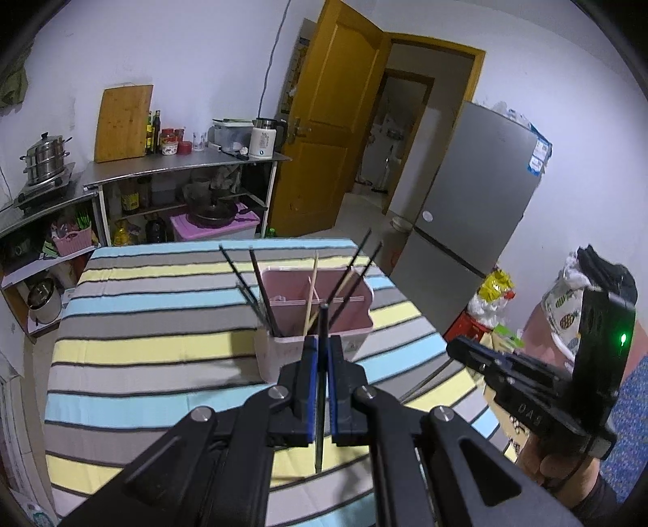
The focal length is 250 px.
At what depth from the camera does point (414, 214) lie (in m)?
2.97

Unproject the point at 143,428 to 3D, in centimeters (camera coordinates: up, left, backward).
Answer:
(-19.4, 23.0, -21.8)

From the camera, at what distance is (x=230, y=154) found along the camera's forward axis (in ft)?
4.13

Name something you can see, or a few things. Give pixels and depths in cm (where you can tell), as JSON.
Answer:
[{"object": "black chopstick", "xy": [322, 389]}, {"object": "worktop", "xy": [122, 365], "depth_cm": 26.9}]

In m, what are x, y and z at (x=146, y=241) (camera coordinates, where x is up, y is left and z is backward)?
(0.244, 1.154, -1.345)

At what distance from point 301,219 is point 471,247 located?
1353 millimetres

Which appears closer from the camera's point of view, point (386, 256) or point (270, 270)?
point (270, 270)

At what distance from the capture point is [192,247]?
552 millimetres

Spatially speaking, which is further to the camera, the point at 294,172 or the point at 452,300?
the point at 294,172

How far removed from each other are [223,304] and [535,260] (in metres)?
1.83

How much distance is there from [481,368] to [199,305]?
42.5cm

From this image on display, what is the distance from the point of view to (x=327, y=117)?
1.52m

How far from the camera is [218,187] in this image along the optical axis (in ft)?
4.87

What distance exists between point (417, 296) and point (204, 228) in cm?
130.6

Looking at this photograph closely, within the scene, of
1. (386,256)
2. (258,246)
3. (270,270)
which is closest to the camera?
(270,270)

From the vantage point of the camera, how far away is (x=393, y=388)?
1.225 feet

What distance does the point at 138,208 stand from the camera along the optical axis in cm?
114.5

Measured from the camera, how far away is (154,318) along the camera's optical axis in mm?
352
